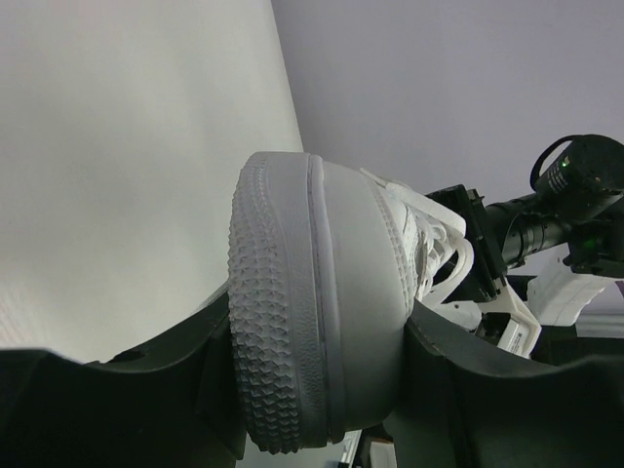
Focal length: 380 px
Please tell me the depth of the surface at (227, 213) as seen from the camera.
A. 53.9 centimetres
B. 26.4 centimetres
A

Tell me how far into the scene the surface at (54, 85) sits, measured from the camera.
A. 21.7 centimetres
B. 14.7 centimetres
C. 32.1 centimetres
C

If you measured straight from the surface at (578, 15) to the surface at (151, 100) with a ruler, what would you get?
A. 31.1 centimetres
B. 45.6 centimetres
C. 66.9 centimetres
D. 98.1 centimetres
C

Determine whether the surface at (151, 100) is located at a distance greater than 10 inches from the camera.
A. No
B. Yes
B

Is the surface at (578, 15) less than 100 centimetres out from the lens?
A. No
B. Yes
B

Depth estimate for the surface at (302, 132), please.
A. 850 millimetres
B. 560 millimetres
A

